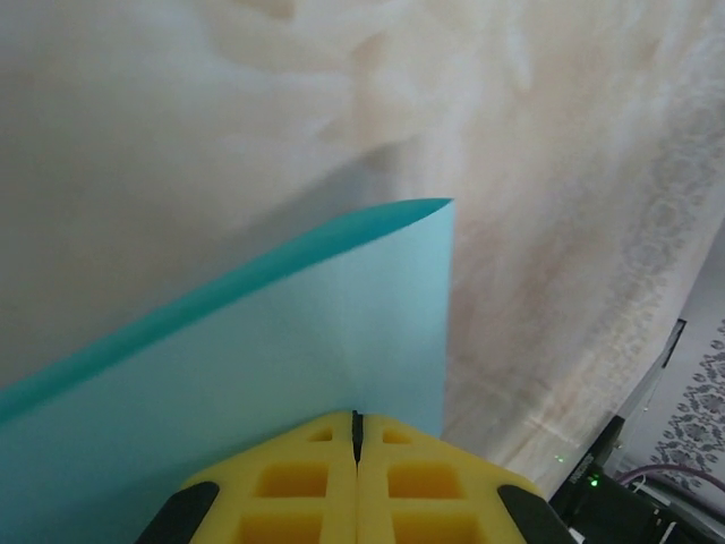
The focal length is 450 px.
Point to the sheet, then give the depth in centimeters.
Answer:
(341, 329), 8.3 centimeters

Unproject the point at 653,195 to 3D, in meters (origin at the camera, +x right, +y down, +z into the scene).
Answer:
(0.153, -0.041, 0.227)

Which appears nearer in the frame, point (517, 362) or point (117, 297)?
point (117, 297)

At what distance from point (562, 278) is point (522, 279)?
3.9 cm

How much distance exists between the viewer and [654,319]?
0.39 metres

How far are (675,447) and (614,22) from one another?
2.491 feet

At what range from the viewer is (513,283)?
0.485ft

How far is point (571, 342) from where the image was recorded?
229mm

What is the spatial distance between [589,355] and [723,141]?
0.18 meters

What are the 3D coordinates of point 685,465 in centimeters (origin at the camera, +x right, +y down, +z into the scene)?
(50.2, 28.7, 66.8)

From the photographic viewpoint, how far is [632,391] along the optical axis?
51.8 cm

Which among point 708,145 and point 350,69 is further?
point 708,145

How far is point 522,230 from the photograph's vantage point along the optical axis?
136 mm

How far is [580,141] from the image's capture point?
14.0 centimetres

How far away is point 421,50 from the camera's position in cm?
7.9

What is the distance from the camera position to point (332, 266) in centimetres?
7.6

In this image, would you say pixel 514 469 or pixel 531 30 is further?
pixel 514 469

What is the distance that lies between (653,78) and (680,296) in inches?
15.05
